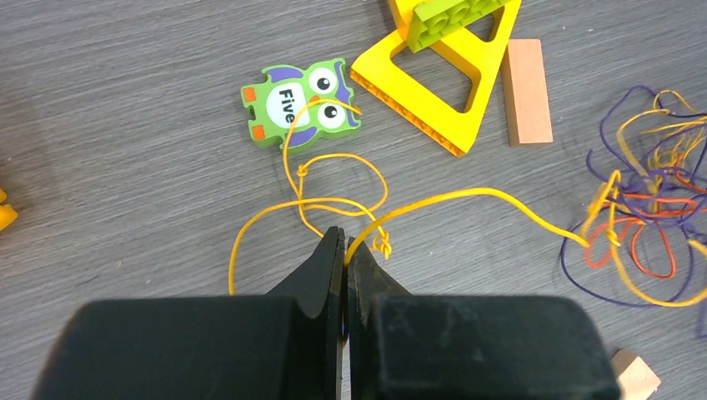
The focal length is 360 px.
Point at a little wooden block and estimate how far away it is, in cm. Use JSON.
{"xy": [521, 67], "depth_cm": 25.1}
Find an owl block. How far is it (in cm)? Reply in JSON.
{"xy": [293, 87], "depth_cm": 22.8}
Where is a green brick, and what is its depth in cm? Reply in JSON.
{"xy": [428, 22], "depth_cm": 21.4}
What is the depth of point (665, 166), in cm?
27.0
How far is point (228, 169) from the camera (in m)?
0.237
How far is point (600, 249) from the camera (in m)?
0.259
